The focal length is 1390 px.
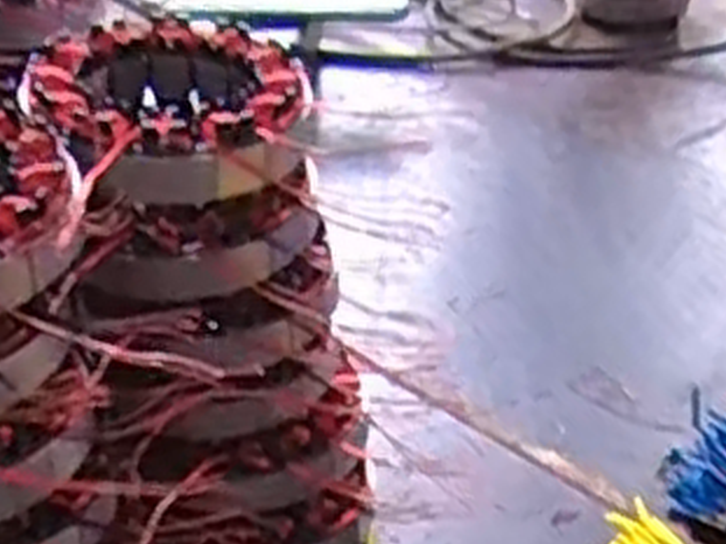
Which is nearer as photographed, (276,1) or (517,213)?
(517,213)

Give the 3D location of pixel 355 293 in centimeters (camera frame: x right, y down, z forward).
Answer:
(-0.3, 1.0, 68.5)

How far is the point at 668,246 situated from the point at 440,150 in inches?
6.42

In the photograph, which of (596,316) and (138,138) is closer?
(138,138)

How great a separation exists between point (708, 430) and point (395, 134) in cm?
37.2

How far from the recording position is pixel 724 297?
70.2cm

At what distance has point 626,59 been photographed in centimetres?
100.2

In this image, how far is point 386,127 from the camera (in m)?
0.869

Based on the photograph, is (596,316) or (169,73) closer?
(169,73)

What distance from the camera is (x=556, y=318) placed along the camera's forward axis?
0.669 m

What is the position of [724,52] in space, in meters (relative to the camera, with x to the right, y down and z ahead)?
(0.266, -0.162, 1.013)

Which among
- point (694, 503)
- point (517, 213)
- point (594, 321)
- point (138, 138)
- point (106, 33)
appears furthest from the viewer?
point (517, 213)

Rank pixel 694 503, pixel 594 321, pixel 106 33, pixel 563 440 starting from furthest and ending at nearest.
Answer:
pixel 594 321 → pixel 563 440 → pixel 694 503 → pixel 106 33

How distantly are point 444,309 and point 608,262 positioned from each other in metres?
0.106

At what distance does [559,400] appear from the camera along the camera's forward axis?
619 mm

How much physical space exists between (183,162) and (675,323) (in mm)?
346

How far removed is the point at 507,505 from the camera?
0.555m

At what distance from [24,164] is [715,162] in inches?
21.98

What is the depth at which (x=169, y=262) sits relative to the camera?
429mm

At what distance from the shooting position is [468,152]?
0.839m

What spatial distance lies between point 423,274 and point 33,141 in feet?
1.075

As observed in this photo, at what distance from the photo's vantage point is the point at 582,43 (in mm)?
1009

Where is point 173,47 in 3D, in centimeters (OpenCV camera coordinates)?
(-6.3, -7.5, 46.7)
